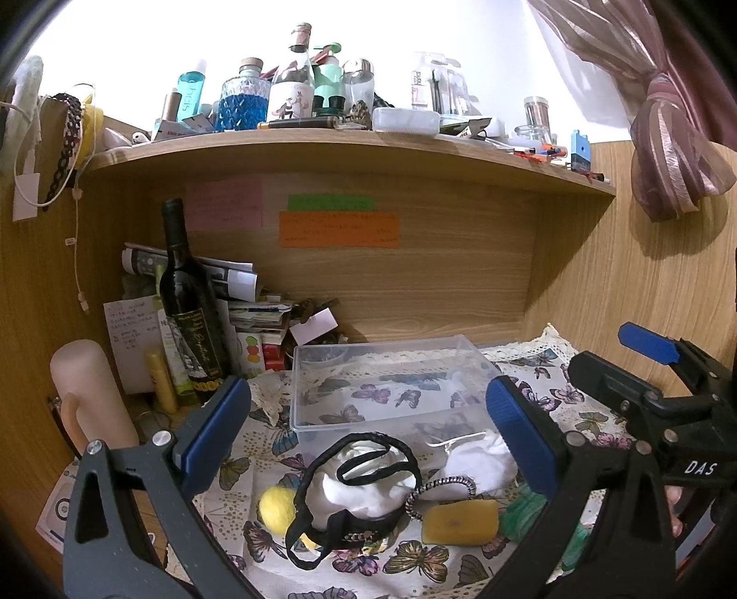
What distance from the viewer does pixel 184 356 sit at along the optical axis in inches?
11.62

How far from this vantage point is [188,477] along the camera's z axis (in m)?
0.05

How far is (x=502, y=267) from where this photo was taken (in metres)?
0.55

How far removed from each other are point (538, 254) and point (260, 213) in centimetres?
56.2

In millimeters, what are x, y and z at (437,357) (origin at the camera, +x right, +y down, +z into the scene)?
(113, 96, 444)

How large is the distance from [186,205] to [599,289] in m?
0.74

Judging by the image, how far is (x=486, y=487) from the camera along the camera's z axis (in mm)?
216

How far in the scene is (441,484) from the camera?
21.0cm

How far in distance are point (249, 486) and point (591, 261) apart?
0.60m

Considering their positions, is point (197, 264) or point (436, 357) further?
point (436, 357)

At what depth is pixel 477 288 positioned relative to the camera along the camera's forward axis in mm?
557

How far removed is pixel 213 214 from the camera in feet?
1.39

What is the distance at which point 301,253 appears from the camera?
0.48 metres

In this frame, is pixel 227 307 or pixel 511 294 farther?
pixel 511 294

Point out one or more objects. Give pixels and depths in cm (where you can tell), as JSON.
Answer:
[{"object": "dark wine bottle", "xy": [189, 314], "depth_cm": 27.9}, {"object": "wooden shelf", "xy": [350, 148], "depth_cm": 26.0}, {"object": "clear plastic box", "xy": [387, 387]}, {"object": "braided hair tie", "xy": [442, 489]}, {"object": "pale pink cylinder", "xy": [88, 401]}, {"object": "butterfly cloth", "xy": [415, 562]}]

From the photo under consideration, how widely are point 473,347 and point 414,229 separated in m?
0.23

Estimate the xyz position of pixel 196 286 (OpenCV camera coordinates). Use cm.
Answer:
(-20.5, -1.4, 29.3)
